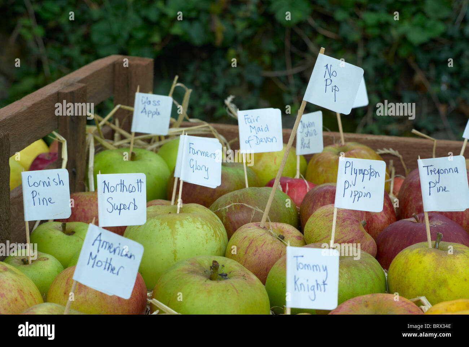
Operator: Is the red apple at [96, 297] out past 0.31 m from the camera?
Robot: Yes.
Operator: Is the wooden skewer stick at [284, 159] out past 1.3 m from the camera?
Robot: No.
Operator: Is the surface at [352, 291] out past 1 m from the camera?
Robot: No.
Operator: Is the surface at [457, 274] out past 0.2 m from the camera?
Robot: Yes.
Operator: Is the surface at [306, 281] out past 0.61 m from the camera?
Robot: No.
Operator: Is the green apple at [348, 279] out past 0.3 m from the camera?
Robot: Yes.
